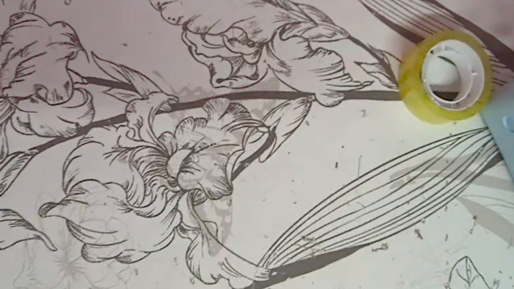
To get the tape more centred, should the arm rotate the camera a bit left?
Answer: No.
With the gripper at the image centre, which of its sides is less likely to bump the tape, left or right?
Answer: Left.
